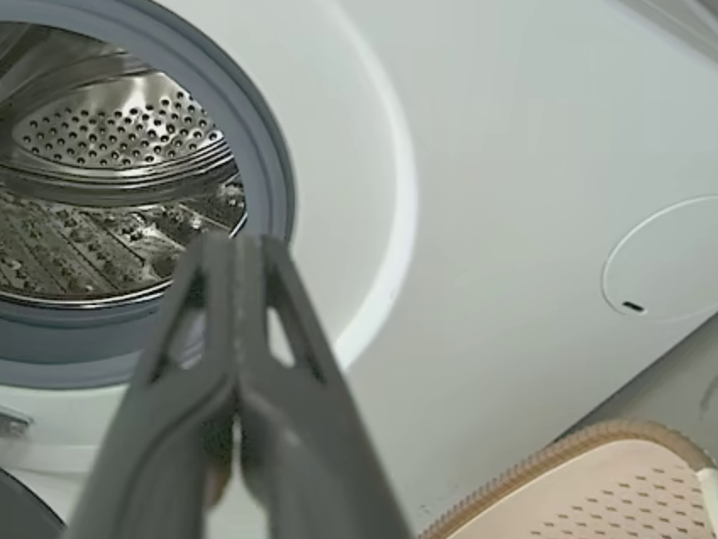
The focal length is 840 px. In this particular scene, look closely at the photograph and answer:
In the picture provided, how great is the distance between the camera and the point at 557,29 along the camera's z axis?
0.47 m

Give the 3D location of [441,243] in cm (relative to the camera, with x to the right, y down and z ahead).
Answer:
(5.1, -1.8, 56.0)

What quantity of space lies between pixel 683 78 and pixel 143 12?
0.31 metres

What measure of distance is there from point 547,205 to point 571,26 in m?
0.12

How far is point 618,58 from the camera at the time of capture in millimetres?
487

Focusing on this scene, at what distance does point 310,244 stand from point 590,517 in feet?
0.85

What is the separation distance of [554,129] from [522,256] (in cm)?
10.0

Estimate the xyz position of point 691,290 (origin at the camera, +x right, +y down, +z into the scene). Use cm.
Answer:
(22.7, 1.3, 62.5)

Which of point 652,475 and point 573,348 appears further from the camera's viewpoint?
point 573,348

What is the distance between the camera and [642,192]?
55.7 centimetres

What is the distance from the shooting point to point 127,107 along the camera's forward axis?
81.2cm

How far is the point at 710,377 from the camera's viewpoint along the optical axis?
0.67 m

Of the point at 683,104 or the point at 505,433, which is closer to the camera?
the point at 683,104

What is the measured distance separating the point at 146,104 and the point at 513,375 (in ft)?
1.42

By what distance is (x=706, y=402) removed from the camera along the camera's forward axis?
664 mm

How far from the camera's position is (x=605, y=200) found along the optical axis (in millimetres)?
557

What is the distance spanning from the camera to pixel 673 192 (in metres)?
0.56

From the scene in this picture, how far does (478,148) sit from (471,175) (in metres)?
0.02

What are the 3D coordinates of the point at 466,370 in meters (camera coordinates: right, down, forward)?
(0.077, 0.073, 0.651)

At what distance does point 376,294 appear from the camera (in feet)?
1.96
